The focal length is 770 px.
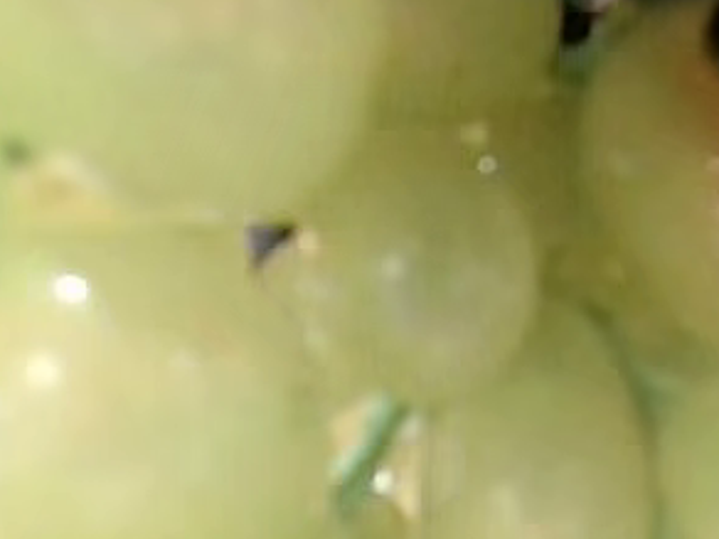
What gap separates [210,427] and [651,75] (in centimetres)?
5.3

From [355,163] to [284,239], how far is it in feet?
0.036

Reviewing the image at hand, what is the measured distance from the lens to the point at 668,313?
0.082 metres

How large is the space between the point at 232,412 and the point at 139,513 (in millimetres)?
12

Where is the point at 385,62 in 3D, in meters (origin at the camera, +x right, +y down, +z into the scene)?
(0.003, -0.020, 0.079)

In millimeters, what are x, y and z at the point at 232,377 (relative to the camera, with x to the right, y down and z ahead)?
(-12, 10, 73)

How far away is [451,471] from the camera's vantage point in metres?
0.082

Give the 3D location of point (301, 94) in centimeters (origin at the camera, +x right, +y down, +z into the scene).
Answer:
(-0.5, -1.5, 7.1)

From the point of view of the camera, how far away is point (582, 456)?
79 millimetres

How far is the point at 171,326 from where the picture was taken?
0.235 ft

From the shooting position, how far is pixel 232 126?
7.0 centimetres

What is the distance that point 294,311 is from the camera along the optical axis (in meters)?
0.081

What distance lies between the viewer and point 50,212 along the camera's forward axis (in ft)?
0.242

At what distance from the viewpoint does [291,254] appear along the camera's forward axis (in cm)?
8.2

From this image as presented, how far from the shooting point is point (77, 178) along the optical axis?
0.234 ft

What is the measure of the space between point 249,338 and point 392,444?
2.3cm

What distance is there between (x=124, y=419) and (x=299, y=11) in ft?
0.125

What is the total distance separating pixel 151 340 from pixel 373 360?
0.022m
